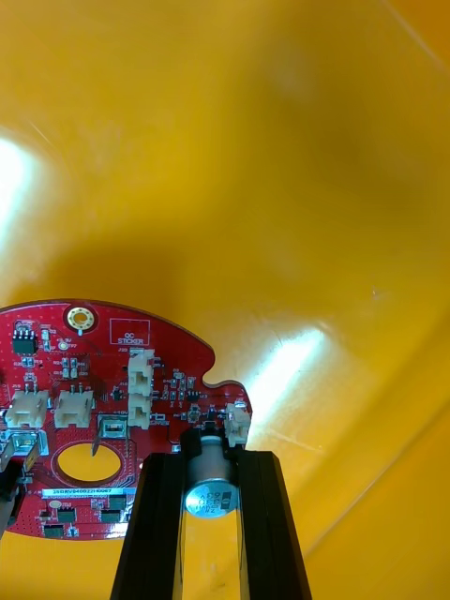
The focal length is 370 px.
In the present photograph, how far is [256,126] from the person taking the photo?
0.12 m

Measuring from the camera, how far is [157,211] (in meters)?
0.12

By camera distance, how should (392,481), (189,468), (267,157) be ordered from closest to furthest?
1. (189,468)
2. (267,157)
3. (392,481)

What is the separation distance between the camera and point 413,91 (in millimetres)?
119

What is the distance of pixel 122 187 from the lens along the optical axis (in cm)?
11.5

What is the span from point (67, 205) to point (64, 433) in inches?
2.72

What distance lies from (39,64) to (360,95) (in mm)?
96

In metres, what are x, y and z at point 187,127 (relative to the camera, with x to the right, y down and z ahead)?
(-0.009, -0.050, 0.112)

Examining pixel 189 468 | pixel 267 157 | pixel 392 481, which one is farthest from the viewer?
pixel 392 481

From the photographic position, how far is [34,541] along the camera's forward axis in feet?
0.54

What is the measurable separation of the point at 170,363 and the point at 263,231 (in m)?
0.06

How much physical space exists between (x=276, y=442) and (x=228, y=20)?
16.1 cm

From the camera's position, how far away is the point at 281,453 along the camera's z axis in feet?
0.56

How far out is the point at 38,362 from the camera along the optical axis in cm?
10.0

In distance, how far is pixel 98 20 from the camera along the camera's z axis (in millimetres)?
98

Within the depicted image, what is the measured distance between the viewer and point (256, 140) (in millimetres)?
117

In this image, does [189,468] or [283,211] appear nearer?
[189,468]

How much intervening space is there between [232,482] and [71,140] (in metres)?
0.10

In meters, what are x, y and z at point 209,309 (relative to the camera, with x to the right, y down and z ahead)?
(-0.002, 0.007, 0.136)

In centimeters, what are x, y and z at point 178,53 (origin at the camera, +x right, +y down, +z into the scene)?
(-1.1, -6.8, 10.4)

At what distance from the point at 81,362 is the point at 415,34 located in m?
0.14

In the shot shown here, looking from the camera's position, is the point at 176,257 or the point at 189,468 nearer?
the point at 189,468
